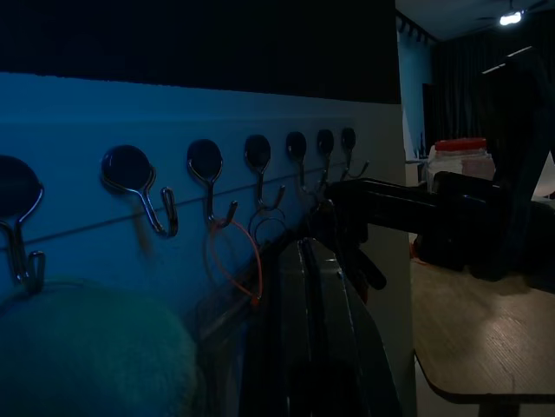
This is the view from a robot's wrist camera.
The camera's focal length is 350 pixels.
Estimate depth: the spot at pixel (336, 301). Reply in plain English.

That's 0.077m.

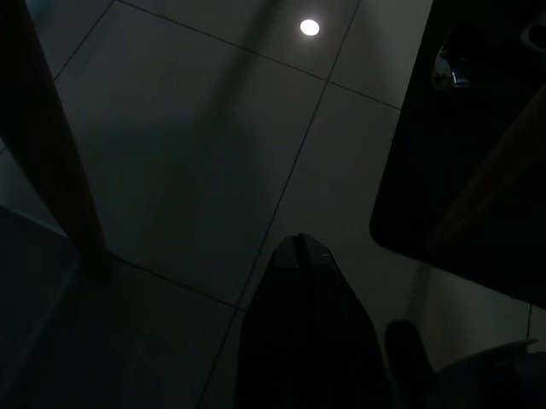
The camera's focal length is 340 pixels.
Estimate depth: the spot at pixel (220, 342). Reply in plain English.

That's 0.636m.

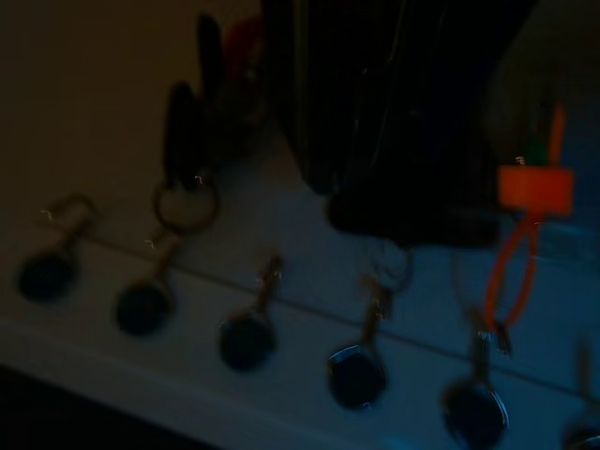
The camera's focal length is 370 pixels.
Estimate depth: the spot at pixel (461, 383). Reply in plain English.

That's 0.143m.

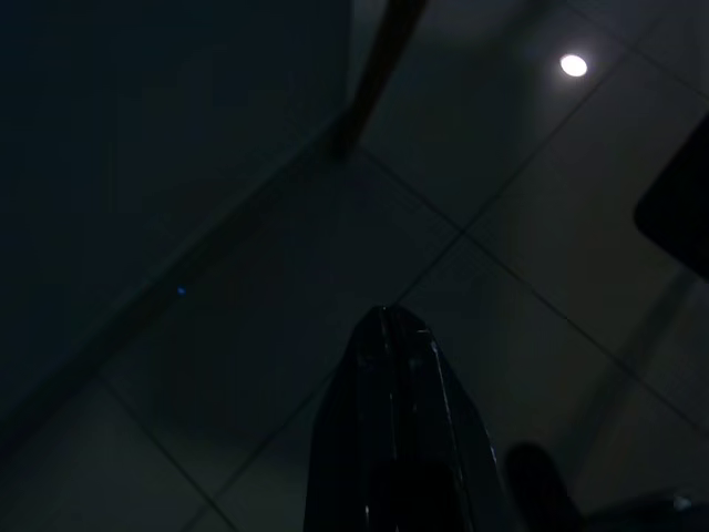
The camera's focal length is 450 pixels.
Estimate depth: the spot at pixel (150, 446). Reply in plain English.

That's 0.686m.

